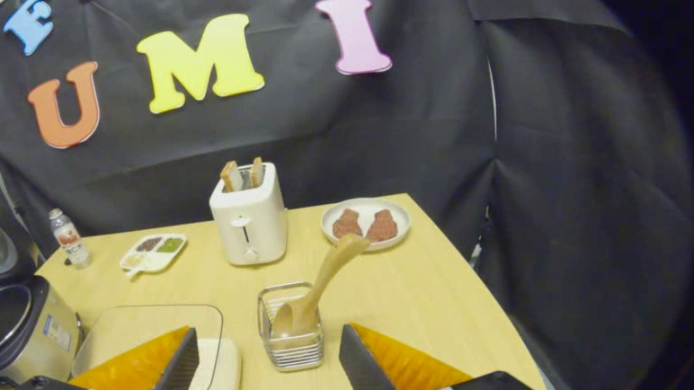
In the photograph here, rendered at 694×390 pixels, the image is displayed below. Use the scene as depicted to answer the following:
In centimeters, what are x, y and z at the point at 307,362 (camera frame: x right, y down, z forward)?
(-3.4, 23.3, 30.3)

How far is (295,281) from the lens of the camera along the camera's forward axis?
486 mm

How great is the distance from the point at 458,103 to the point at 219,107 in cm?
73.0

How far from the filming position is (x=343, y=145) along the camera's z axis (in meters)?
0.835

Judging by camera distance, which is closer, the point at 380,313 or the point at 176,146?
the point at 380,313

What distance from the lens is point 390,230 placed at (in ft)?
1.974

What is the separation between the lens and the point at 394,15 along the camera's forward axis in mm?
717

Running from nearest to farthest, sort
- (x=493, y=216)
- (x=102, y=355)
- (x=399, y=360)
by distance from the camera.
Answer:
(x=399, y=360), (x=102, y=355), (x=493, y=216)

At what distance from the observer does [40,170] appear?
1.872 ft

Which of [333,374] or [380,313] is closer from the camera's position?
[333,374]

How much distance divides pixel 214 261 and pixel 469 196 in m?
0.844

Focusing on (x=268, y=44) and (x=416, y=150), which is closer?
(x=268, y=44)

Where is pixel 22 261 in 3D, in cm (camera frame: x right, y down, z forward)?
(-45.5, 9.9, 20.4)

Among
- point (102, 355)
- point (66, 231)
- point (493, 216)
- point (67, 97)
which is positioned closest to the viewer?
point (102, 355)

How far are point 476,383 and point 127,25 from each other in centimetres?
109.4

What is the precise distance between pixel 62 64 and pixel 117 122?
0.361 meters

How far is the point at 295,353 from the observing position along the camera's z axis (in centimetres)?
29.3

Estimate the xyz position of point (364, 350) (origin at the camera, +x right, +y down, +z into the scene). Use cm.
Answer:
(1.2, 7.4, 10.9)

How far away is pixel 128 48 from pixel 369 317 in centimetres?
101.9

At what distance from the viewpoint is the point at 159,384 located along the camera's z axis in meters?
0.065

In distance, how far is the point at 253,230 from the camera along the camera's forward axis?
0.498m

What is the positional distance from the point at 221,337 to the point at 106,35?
3.366 feet

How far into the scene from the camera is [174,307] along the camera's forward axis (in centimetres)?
41.0
